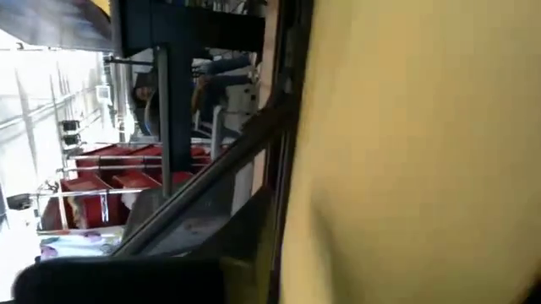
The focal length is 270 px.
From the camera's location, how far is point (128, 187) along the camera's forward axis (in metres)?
1.998

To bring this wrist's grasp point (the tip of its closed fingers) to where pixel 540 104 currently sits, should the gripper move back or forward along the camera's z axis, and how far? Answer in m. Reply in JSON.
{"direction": "back", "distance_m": 0.033}

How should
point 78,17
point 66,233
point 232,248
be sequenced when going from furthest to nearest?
1. point 66,233
2. point 78,17
3. point 232,248

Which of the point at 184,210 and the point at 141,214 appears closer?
the point at 184,210

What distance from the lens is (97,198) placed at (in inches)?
74.34

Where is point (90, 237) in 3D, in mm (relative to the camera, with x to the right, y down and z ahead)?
(-1216, 572, 1842)

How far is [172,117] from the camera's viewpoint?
629mm

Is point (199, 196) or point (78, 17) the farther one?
point (78, 17)

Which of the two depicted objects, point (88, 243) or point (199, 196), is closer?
point (199, 196)

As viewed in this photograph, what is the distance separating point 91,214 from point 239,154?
2043 millimetres

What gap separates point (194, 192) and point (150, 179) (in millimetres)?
2057

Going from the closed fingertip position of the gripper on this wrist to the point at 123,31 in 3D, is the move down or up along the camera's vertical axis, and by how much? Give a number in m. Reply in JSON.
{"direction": "up", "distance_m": 0.258}

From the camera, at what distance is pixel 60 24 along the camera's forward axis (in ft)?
3.200

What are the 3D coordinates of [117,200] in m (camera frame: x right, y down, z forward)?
(-1.069, 0.333, 1.924)

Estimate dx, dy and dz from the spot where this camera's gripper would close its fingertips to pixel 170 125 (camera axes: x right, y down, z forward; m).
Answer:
(-0.240, -0.083, 0.523)

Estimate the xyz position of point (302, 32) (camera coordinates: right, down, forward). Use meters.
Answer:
(0.030, -0.110, 0.250)

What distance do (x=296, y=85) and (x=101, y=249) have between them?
2085 mm

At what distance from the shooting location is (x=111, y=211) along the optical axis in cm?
190.8

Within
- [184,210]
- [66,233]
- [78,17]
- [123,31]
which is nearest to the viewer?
[184,210]

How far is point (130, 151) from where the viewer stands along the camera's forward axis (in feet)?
7.836

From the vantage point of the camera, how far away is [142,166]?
228.0 cm

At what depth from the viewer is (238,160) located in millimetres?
269

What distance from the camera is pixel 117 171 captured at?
2156 millimetres

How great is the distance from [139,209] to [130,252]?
0.876 m

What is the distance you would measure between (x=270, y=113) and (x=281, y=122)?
1.4cm

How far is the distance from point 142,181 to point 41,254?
755 mm

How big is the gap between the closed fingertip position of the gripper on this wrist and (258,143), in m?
0.165
